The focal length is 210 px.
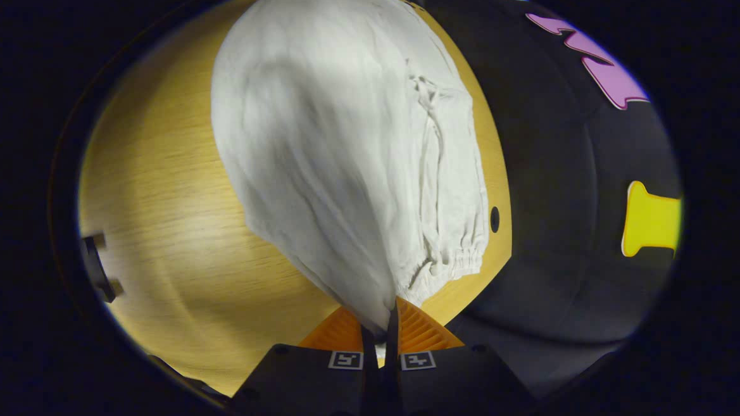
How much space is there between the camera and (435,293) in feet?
0.751

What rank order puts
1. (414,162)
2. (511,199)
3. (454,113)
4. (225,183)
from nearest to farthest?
(225,183), (414,162), (454,113), (511,199)

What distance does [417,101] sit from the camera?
0.218 metres

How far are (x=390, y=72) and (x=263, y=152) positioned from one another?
174 millimetres

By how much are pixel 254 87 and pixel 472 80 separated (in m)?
0.569

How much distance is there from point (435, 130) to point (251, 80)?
221mm

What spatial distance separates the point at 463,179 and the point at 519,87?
1.406 ft

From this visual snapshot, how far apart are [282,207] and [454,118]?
29.1 centimetres

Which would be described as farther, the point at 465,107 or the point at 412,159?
the point at 465,107

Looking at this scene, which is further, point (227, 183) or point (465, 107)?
point (465, 107)

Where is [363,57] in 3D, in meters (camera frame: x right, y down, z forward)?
(-0.010, -0.180, 0.158)

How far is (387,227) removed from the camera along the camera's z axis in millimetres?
176

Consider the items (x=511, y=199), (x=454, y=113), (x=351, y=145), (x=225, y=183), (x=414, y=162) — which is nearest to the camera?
(x=225, y=183)

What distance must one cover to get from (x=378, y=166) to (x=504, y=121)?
0.506 m

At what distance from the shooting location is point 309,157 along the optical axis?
13.5 centimetres

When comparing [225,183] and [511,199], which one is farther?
[511,199]

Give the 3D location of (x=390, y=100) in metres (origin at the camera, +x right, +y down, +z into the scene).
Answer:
(0.020, -0.126, 0.181)

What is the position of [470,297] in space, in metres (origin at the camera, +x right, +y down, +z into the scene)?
(0.175, 0.180, 0.293)

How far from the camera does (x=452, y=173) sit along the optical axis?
253 mm

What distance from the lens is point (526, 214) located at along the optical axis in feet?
1.394

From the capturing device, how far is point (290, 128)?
0.126 meters

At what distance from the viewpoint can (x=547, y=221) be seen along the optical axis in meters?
0.368

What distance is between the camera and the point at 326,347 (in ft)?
0.235
